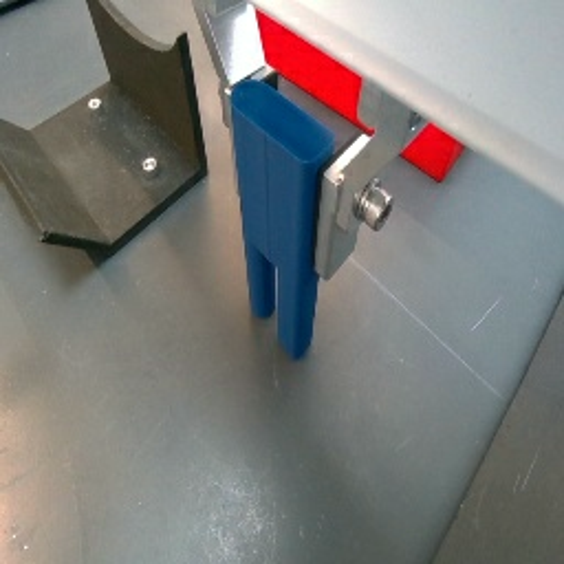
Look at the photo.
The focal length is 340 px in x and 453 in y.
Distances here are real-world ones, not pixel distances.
The segment joining pixel column 203, row 309 and pixel column 100, row 212 has a length of 3.5 inches.
Weighing pixel column 518, row 518 against pixel column 179, row 413 for camera distance, the nearer is pixel column 518, row 518.
From the viewpoint of this photo, pixel column 428, row 217 is 9.0 inches away.
